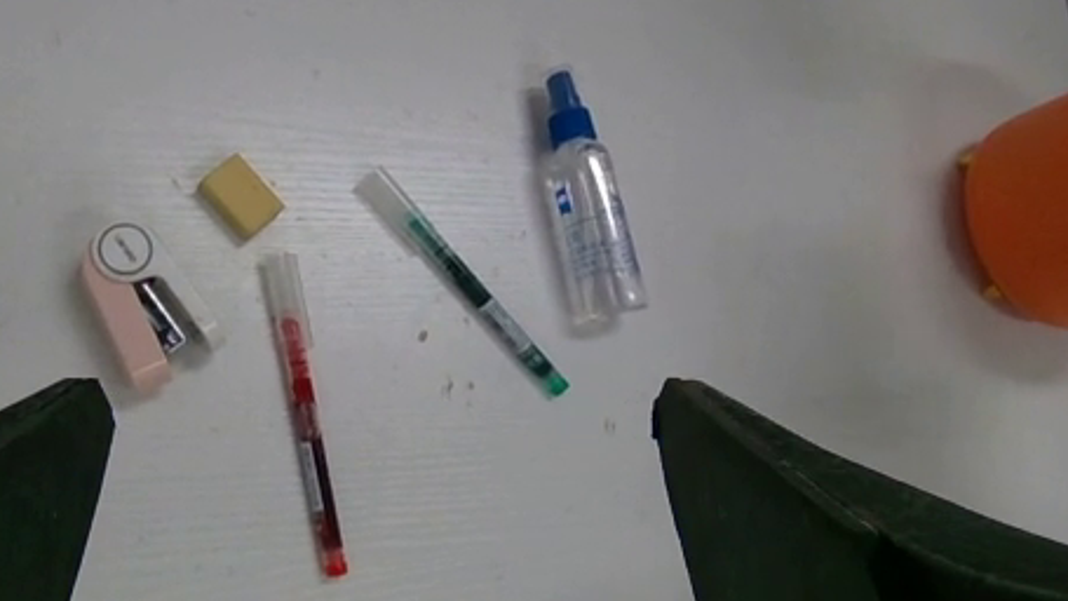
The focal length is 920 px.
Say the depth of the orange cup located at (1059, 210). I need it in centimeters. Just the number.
51.7
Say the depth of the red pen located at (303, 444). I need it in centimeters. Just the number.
39.3
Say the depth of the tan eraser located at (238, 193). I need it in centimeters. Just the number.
39.8
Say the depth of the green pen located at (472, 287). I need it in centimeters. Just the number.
43.8
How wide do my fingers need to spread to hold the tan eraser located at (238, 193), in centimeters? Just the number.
3.3
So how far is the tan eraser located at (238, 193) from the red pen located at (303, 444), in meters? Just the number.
0.112
